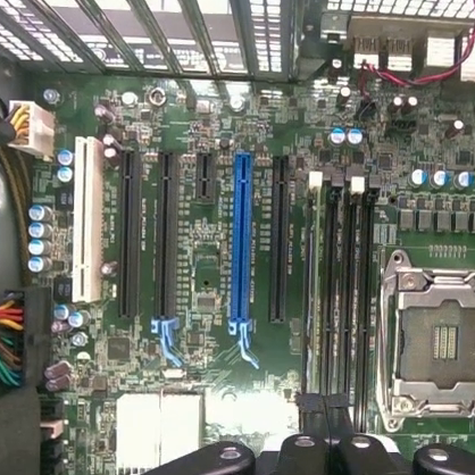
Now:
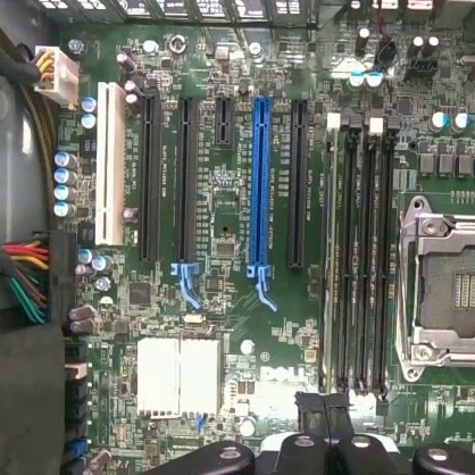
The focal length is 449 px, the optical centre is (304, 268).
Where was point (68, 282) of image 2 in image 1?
[44, 340]
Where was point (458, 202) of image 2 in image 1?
[436, 256]
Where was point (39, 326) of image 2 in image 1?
[13, 392]
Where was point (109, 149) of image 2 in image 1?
[87, 204]
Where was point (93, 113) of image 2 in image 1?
[70, 166]
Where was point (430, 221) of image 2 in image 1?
[409, 275]
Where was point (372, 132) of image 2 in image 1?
[353, 190]
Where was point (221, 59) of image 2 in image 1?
[202, 113]
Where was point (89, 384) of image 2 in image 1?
[65, 442]
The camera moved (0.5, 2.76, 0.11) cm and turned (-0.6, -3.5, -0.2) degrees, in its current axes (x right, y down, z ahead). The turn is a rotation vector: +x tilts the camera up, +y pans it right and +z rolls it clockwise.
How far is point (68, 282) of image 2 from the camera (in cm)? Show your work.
Same point in image 1: (44, 340)
Lens distortion: small
With the camera's turn undone = (44, 340) rotated by (0.6, 3.5, 0.2) degrees = (80, 332)
Parallax in y = 332 - 282 = 50 px
Pixels from centre = 332 - 268 = 64 px
Depth = (focal length * move down - pixels from centre * move ahead) / parallax = (449 * 2.76 - 64 * 0.11) / 50 = (1239.24 - 7.04) / 50 = 1232.2 / 50 = 24.6 cm
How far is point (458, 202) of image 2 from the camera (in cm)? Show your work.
Same point in image 1: (436, 256)
Lens distortion: small
With the camera's turn undone = (436, 256) rotated by (0.6, 3.5, 0.2) degrees = (466, 252)
Parallax in y = 252 - 202 = 50 px
Pixels from centre = 252 - 268 = -16 px
Depth = (focal length * move down - pixels from centre * move ahead) / parallax = (449 * 2.76 - (-16) * 0.11) / 50 = (1239.24 - (-1.76)) / 50 = 1241 / 50 = 24.8 cm
